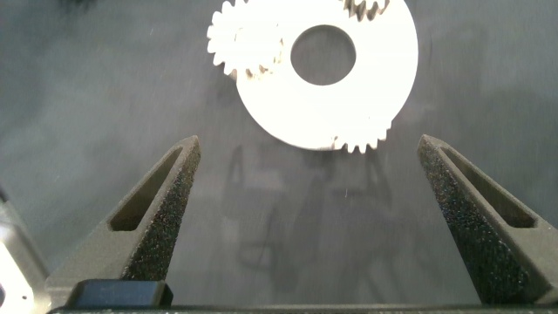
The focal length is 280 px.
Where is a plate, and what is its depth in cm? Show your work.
Location: (366, 96)
Edge pixels: (237, 76), (414, 76)
Size in the image = 414 − 237 = 177 px
Physical size ≈ 12.7 cm
Distance = focal length × physical size ÷ size in the image = 280 × 12.7 ÷ 177 = 20.1 cm
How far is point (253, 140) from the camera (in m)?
0.227
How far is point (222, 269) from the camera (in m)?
0.236
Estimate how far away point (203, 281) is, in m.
0.238
